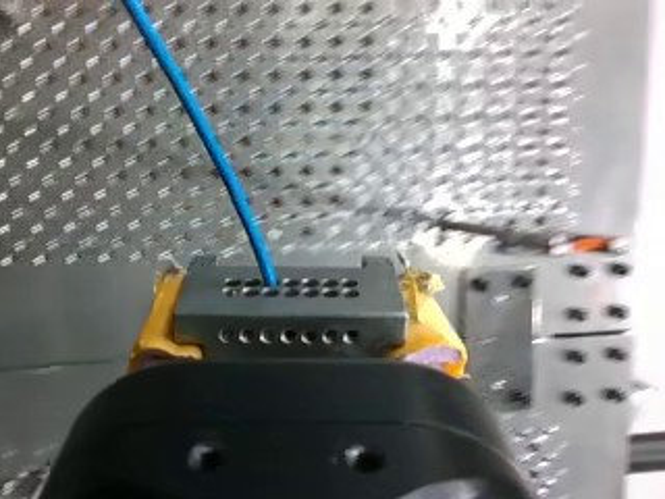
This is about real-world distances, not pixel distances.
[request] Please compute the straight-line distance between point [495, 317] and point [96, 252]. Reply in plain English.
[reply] 27.0 cm or so.
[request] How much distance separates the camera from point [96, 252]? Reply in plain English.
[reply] Depth: 39.0 cm.
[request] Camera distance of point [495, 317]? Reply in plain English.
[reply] Its depth is about 43.5 cm.
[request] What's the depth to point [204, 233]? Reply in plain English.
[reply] Looks like 39.9 cm.
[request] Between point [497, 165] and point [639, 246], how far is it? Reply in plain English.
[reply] roughly 13.2 cm
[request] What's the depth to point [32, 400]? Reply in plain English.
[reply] Maybe 39.5 cm.
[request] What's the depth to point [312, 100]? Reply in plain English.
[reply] About 39.9 cm from the camera.
